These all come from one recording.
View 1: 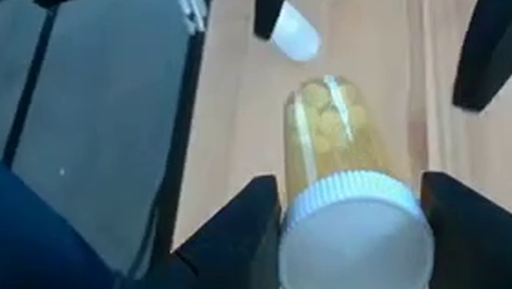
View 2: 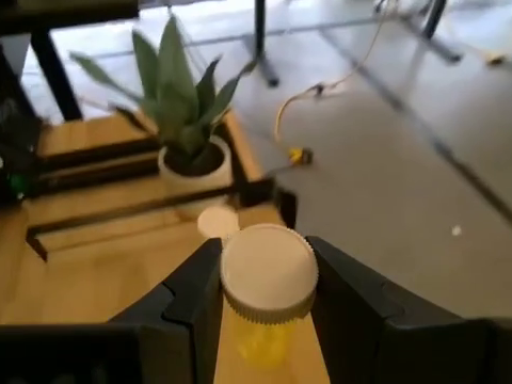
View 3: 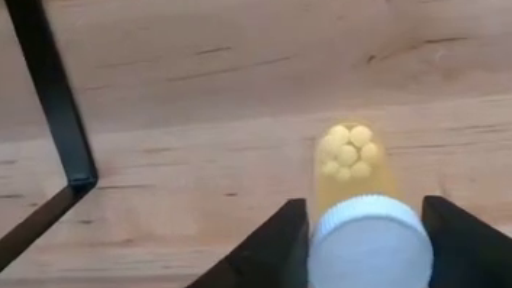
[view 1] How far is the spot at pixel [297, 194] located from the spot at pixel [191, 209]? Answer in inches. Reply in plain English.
Close to 16.7 inches.
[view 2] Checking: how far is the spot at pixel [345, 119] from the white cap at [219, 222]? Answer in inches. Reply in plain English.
The distance is about 77.3 inches.
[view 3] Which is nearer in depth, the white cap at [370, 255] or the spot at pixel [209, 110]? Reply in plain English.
the white cap at [370, 255]
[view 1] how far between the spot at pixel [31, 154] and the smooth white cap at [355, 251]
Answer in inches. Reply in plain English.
Roughly 82.6 inches in a straight line.
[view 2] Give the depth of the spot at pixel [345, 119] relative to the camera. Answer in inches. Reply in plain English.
81.0 inches, roughly.
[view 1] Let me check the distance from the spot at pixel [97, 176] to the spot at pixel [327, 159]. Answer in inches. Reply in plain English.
The distance is about 70.5 inches.
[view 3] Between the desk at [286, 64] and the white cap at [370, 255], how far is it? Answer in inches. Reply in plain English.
About 3.1 inches, straight-line.
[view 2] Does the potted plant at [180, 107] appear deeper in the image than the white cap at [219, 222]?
Yep
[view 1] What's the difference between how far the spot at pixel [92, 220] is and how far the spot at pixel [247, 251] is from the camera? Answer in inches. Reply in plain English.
Roughly 66.6 inches.
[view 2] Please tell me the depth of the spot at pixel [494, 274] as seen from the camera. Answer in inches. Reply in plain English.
Close to 55.2 inches.
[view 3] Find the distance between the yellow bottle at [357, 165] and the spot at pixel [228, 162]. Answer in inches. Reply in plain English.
approx 2.3 inches
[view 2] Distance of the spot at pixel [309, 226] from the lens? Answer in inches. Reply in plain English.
Close to 60.0 inches.
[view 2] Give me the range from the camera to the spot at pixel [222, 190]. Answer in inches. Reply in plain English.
That's 11.8 inches.
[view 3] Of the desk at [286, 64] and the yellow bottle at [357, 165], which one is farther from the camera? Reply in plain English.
It's the desk.
